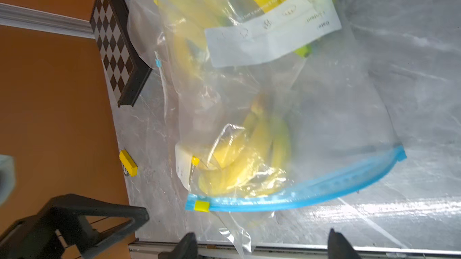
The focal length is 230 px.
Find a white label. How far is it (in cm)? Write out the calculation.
Position in the image: (258, 41)
Edges: (210, 56), (333, 5)
Apparent size = sqrt((333 - 210)**2 + (56 - 5)**2) = 133 px
Physical size ~ 13.6 cm
Distance from the camera = focal length * physical size / apparent size = 230 * 13.6 / 133 = 23.5 cm
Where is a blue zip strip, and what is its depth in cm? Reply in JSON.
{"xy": [282, 201], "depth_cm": 19.6}
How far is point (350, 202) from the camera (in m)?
0.30
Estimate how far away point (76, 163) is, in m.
0.70
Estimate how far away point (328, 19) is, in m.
0.23
